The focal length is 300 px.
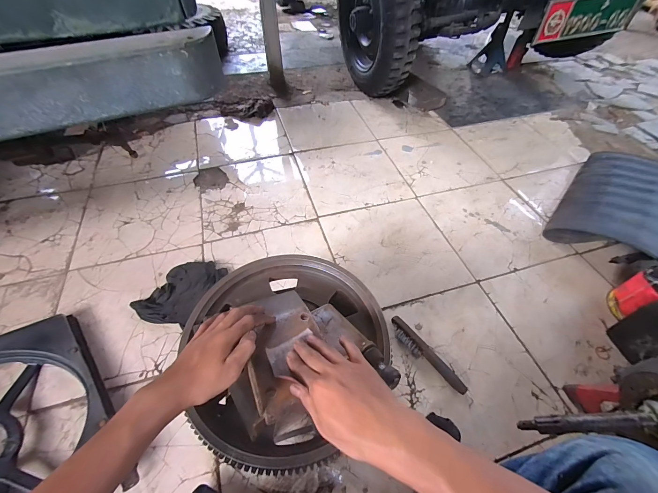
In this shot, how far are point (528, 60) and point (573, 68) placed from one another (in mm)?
294

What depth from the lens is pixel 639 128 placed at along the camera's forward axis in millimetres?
1552

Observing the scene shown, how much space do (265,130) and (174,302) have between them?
3.089ft

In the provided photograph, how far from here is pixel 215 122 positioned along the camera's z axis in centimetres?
144.8

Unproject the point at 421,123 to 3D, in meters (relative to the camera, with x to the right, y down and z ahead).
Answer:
(0.469, -0.627, 1.513)

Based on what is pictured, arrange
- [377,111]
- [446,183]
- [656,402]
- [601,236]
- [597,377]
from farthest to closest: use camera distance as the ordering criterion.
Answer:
1. [377,111]
2. [446,183]
3. [601,236]
4. [597,377]
5. [656,402]

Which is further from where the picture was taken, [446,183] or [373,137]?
[373,137]

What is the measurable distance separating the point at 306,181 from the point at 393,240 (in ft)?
1.438

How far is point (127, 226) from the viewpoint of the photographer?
103.1 cm

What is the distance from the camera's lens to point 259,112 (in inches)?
57.98

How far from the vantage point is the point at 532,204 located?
1171 millimetres

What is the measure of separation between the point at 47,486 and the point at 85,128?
2.288 ft

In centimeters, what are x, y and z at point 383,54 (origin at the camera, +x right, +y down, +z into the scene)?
(24.9, -87.7, 135.2)

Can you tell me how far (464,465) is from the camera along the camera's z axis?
23.5cm

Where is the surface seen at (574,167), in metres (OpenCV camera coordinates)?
(1.087, -0.352, 1.315)

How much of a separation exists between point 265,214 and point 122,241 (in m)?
0.472

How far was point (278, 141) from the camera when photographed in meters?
1.376

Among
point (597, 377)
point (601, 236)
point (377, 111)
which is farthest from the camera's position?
point (377, 111)

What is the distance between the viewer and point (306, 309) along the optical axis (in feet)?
1.477

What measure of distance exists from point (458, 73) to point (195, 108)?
1.625 m

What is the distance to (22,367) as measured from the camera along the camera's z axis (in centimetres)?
69.8

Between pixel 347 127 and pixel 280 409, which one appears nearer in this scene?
pixel 280 409

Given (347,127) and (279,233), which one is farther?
(347,127)
